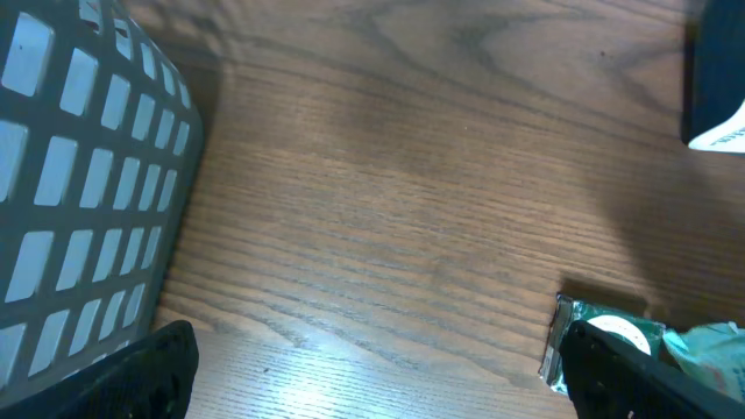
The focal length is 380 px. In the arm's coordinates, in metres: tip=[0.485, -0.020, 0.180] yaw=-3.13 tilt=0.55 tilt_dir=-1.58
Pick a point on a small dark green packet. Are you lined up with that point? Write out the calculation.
Small dark green packet: at (637, 331)
Spot straight below the gripper: (370, 279)
Error right in the image ~ 0.177 m
Error up in the image ~ -0.030 m
Image right, in the arm's axes = (cos(yaw), sin(yaw)) = (cos(-3.13), sin(-3.13)) = (-1.000, -0.012)
Image up, in the arm's axes = (-sin(yaw), cos(yaw)) = (0.012, -1.000)
Move = error right * image right + error up * image up = 0.177 * (-1.000, -0.012) + (-0.030) * (0.012, -1.000) = (-0.177, 0.028) m
New position = tip + move = (0.485, -0.020) + (-0.177, 0.028) = (0.308, 0.008) m
Length of the move = sqrt((-0.177)**2 + 0.028**2) = 0.179 m
Lined up (within 0.02 m)? 0.179 >= 0.02, so no
